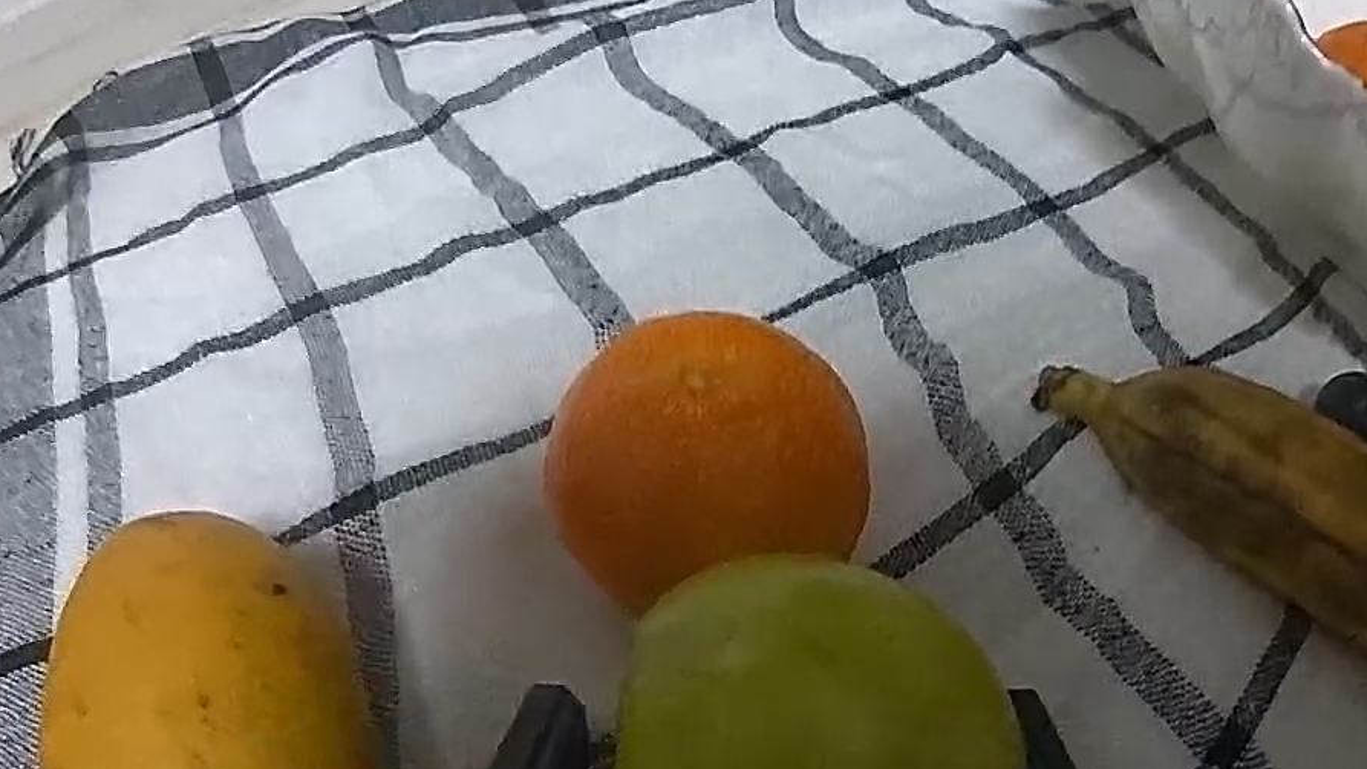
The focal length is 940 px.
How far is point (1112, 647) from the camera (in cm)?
13.6
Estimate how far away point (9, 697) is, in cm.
12.0
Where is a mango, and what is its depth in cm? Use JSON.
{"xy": [202, 717], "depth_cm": 9.0}
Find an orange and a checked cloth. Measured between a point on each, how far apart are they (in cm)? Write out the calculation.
Orange: pixel (707, 448), depth ≈ 11.8 cm
Checked cloth: pixel (426, 195), depth ≈ 20.6 cm
Offset in the image plane ≈ 9.8 cm
Depth offset = 20.6 - 11.8 = 8.8 cm
Straight-line distance = sqrt(offset in the image plane^2 + depth offset^2) = sqrt(9.8^2 + 8.8^2) = 13.2 cm
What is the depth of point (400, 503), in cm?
14.9
